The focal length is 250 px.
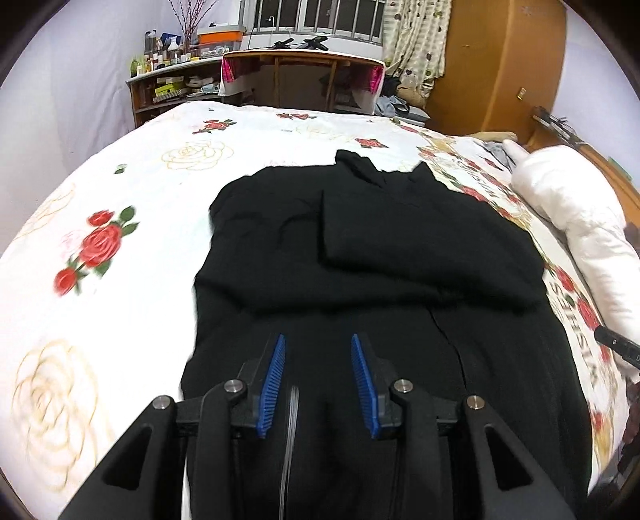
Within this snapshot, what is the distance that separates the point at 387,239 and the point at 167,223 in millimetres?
307

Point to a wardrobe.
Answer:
(499, 67)

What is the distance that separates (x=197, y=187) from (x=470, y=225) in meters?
0.447

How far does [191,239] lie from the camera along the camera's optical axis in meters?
0.299

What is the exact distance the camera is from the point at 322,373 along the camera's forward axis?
0.603 ft

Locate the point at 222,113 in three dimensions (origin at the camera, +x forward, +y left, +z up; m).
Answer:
(0.760, 0.369, 0.634)

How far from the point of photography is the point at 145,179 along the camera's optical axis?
38.1 cm

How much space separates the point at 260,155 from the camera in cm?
50.4

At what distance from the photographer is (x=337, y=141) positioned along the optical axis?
0.632 metres

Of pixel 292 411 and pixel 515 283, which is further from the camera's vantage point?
pixel 515 283

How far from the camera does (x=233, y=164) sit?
460 millimetres

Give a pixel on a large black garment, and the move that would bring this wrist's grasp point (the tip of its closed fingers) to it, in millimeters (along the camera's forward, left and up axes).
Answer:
(380,248), offset (105, -63, 61)

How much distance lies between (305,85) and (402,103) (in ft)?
2.235

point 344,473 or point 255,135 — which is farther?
point 255,135

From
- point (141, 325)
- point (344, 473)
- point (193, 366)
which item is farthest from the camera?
point (141, 325)

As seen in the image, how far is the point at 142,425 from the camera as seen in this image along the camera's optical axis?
0.047 metres

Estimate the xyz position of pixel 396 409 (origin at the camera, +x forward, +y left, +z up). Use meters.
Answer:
(0.063, -0.024, -0.040)

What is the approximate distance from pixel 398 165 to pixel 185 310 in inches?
22.98

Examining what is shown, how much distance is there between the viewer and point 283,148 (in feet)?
1.788

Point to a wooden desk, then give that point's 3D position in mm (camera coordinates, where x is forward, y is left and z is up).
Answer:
(277, 83), at (1150, 240, 1164)
